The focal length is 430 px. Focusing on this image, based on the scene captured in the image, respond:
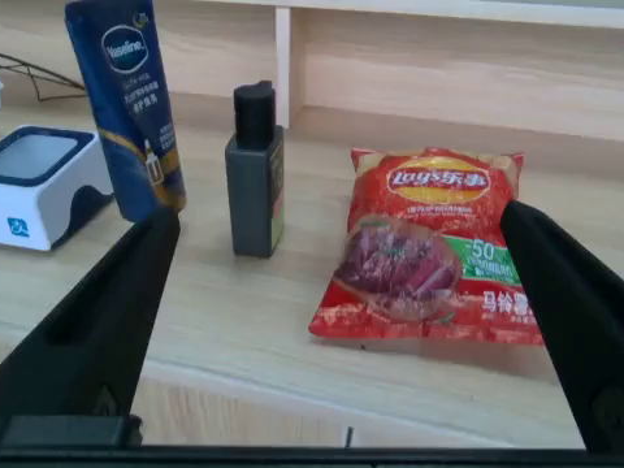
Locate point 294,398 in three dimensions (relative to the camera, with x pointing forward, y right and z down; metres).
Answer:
(0.269, -0.011, 0.104)

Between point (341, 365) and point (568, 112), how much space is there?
515 mm

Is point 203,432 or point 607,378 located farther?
point 203,432

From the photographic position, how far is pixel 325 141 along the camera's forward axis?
56.1 centimetres

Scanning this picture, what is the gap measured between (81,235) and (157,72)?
0.562 feet

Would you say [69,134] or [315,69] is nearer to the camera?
[69,134]

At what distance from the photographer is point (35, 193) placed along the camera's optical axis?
340 mm

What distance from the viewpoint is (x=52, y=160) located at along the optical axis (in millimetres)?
376

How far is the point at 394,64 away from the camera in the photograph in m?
0.598

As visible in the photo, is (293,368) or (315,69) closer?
(293,368)

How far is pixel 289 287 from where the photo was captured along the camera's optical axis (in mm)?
343

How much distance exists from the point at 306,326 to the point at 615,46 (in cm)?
53.0

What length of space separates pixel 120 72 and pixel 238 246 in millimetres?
158

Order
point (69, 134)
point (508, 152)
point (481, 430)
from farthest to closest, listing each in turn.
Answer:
1. point (508, 152)
2. point (69, 134)
3. point (481, 430)

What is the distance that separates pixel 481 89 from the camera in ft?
1.942

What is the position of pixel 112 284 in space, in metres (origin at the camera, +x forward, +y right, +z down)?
(0.089, -0.042, 0.010)

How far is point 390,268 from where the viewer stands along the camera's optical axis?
28.4 cm

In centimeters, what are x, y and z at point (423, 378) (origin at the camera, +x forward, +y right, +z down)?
(27.7, 7.2, 9.5)

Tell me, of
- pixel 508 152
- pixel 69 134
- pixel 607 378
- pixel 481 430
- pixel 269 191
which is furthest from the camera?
pixel 508 152

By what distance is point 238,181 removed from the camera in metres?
0.323

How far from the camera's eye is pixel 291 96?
599 millimetres

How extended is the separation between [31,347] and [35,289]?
318mm

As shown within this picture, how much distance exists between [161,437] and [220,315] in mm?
119
